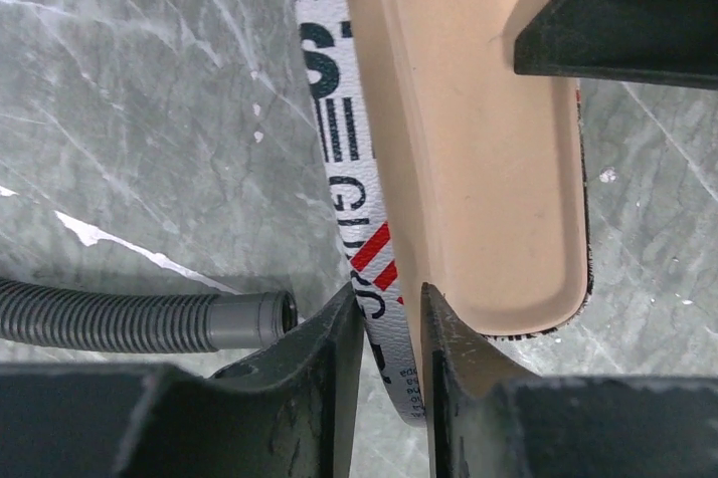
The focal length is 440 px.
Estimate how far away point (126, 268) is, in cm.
19.5
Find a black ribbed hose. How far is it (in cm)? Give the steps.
Pixel: (37, 314)
Endpoints: (138, 352), (141, 296)
Span in pixels = √((141 − 138)² + (352 − 296)²) = 56 px
Real span ≈ 2.3 cm
Distance from the camera = focal length × real span / span in pixels = 440 × 2.3 / 56 = 18.1 cm
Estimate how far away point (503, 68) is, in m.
0.156
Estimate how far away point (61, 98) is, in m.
0.178
